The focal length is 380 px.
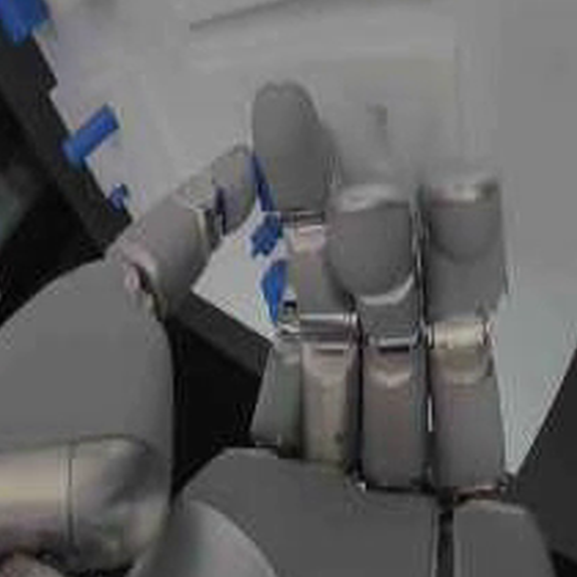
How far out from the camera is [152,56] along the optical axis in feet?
0.54

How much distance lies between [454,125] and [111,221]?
46.9cm

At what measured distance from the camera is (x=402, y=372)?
0.09 m

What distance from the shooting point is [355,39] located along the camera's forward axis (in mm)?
103

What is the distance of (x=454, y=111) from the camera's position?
0.306 ft

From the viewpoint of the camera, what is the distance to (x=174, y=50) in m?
0.15

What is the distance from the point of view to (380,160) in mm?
119

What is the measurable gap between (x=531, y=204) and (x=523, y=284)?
1.20 inches

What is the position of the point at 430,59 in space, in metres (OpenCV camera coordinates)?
(0.038, -0.046, 0.086)

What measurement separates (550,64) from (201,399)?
0.84 metres

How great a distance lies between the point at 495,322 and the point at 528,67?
0.09 meters

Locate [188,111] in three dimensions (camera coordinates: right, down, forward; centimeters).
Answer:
(-5.0, -7.2, 17.7)

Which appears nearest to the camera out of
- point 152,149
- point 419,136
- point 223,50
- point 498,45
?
point 498,45

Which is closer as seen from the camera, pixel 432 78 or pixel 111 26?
pixel 432 78

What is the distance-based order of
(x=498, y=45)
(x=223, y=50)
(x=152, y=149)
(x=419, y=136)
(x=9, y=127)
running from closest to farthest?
(x=498, y=45), (x=419, y=136), (x=223, y=50), (x=152, y=149), (x=9, y=127)

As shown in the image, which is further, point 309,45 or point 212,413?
point 212,413

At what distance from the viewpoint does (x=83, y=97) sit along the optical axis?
0.725 feet

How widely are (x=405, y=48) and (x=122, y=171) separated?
9.12 inches

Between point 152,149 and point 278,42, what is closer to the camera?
point 278,42

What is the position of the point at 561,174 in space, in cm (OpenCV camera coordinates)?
(8.0, -2.4, 9.1)

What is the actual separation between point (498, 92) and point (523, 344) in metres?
0.09

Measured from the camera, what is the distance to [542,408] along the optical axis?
0.16 meters

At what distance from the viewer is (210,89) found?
0.15 m
